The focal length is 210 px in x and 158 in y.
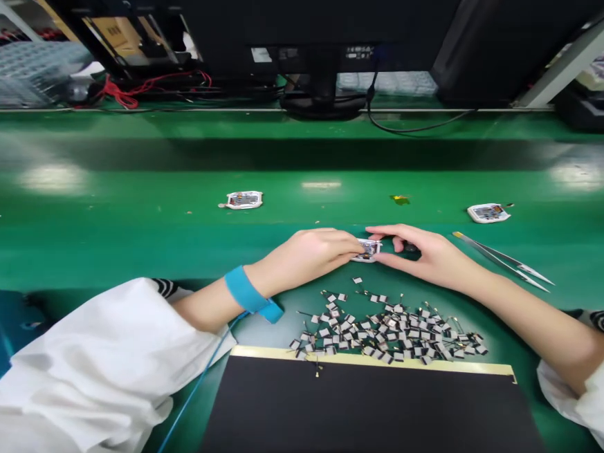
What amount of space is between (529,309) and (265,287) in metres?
0.233

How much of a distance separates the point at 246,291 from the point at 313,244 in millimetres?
82

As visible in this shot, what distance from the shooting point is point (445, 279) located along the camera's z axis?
202mm

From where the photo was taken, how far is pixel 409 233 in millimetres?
222

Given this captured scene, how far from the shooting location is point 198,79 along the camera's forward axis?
0.476 metres

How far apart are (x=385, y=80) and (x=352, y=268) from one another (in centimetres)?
59.7

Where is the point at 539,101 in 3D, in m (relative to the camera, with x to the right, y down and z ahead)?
(0.514, -0.359, 0.409)

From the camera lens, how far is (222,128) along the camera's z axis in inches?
23.23

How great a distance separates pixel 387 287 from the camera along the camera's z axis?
0.236 metres

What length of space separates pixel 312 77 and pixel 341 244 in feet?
1.613

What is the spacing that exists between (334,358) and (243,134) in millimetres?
657

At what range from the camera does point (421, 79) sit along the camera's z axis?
0.484 metres

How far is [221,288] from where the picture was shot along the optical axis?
0.663ft

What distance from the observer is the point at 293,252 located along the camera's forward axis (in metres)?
0.204

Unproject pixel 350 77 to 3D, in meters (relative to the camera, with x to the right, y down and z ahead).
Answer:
(0.117, -0.474, 0.500)

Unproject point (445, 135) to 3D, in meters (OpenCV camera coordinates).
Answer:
(0.301, -0.254, 0.418)

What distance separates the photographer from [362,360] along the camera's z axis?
197mm
